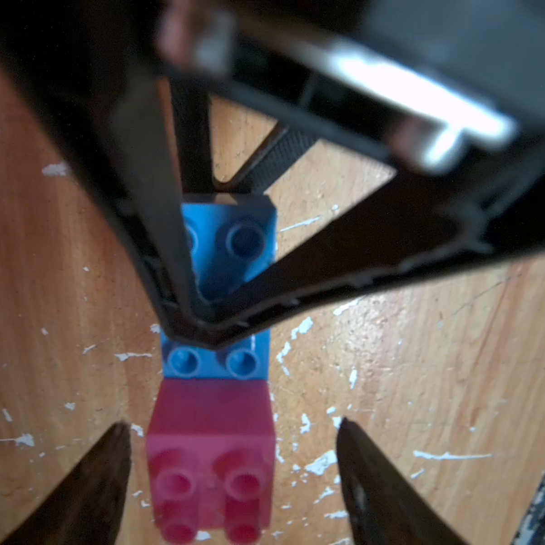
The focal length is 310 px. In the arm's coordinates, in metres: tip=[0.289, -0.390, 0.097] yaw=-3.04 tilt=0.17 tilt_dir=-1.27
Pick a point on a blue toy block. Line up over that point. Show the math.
Blue toy block: pixel (216, 377)
Where the gripper would land: (230, 436)
Offset right in the image: about -0.004 m
Offset up in the image: about 0.022 m
Image right, in the arm's axes = (cos(yaw), sin(yaw)) = (cos(-3.04), sin(-3.04)) = (-0.995, -0.101)
Image up, in the arm's axes = (-sin(yaw), cos(yaw)) = (0.101, -0.995)
Move = offset right * image right + offset up * image up = -0.004 * (-0.995, -0.101) + 0.022 * (0.101, -0.995) = (0.006, -0.021) m
Target = tip + move = (0.289, -0.390) + (0.006, -0.021) = (0.295, -0.411) m
Length of the move = sqrt(0.006^2 + (-0.021)^2) = 0.022 m
Lined up to begin with (within 0.02 m)? 0.022 >= 0.02, so no
